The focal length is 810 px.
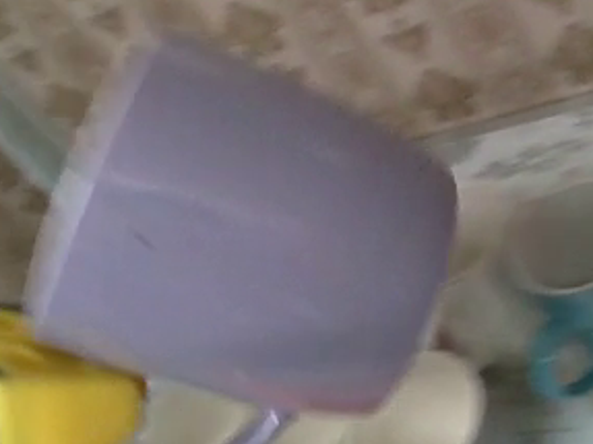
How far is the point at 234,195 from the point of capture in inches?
7.12

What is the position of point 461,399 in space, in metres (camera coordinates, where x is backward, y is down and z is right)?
(-0.422, 0.092, 0.086)

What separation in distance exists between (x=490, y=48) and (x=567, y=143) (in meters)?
0.116

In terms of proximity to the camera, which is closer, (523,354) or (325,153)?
(325,153)

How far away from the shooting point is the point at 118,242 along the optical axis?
7.01 inches

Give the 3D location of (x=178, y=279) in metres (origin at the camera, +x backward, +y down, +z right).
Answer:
(-0.182, 0.012, -0.025)

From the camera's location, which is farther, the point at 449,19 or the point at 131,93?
the point at 449,19

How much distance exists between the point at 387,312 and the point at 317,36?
1.957ft

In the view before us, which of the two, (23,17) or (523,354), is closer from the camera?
(523,354)

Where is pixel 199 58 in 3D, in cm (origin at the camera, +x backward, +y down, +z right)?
(-19.4, -3.9, -2.3)

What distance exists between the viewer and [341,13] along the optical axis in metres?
0.725

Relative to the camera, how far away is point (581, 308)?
0.413 metres

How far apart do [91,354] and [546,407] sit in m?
0.370

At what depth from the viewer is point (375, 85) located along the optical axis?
777 mm

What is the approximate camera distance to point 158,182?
0.582ft

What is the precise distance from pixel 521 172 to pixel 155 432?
34.4cm

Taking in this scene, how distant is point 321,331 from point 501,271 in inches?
11.39

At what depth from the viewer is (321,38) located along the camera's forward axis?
75.4 centimetres

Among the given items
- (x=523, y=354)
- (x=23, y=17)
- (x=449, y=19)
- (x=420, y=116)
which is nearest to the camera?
(x=523, y=354)

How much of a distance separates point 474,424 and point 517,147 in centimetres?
34.3

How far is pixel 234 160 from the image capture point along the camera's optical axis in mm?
182

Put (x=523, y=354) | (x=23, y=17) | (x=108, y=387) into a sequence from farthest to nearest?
(x=23, y=17) → (x=523, y=354) → (x=108, y=387)

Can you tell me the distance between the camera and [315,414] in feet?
0.690
